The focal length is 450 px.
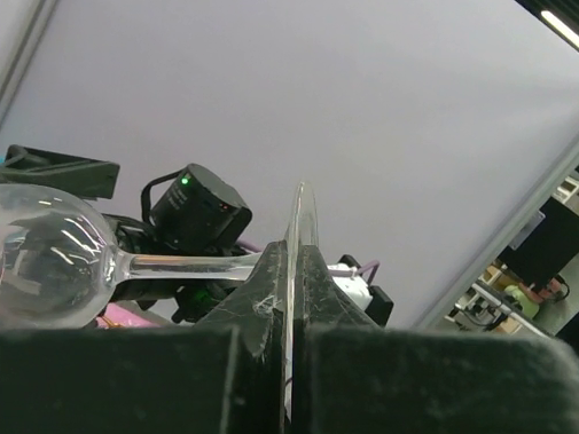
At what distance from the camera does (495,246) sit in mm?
1009

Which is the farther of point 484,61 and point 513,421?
point 484,61

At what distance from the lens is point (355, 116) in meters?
0.90

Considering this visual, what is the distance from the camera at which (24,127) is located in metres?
0.89

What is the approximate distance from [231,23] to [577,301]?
16.287 feet

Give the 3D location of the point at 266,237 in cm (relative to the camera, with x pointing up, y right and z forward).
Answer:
(-4.4, -5.0, 99.0)

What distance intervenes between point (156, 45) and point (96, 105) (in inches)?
6.68

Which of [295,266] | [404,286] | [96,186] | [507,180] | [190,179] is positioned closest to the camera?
[295,266]

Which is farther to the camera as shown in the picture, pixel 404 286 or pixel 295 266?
pixel 404 286

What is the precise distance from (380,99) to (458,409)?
90.6cm

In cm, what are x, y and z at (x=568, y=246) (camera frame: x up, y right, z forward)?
(-7.1, 66.9, 106.4)

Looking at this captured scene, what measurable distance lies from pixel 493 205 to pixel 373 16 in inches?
18.98

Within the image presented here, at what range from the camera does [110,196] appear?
279 millimetres

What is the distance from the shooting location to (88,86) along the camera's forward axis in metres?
0.86

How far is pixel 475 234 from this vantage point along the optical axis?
1003mm

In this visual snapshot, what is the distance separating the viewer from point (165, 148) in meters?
0.91

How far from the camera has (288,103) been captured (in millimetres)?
885
